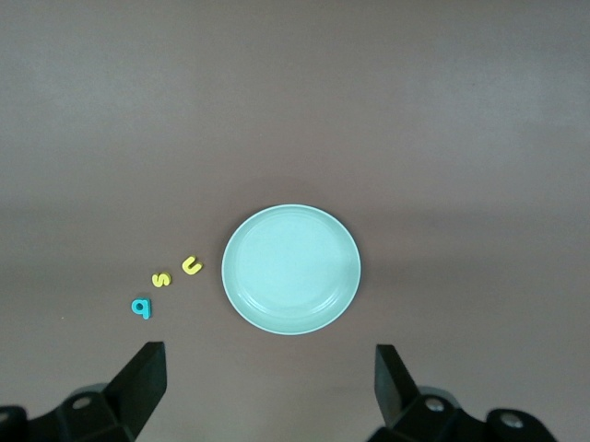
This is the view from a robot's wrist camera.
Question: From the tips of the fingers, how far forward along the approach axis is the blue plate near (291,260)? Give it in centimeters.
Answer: The blue plate near (291,260) is 36.2 centimeters ahead.

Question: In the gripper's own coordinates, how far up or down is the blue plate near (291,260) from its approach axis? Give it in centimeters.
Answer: It's 3.8 centimeters down in the gripper's frame.

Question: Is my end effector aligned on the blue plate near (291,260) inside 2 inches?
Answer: Yes.

